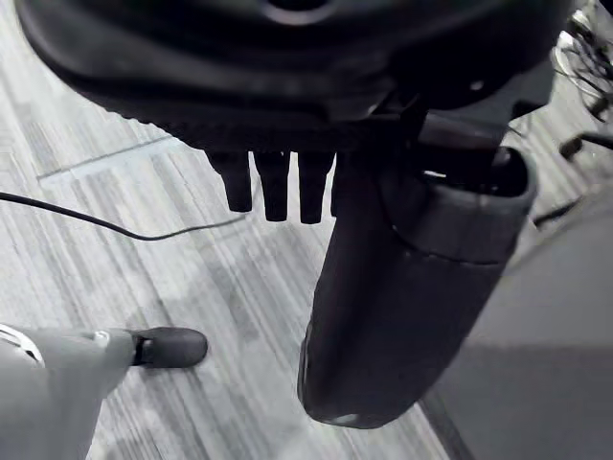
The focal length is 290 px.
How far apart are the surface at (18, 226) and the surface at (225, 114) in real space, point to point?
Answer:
about 80.5 cm
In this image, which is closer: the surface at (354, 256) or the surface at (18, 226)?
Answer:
the surface at (354, 256)
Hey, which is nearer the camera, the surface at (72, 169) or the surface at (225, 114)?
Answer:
the surface at (225, 114)
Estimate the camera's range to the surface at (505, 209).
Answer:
about 6.1 cm
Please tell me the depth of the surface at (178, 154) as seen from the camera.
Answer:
about 71.2 cm
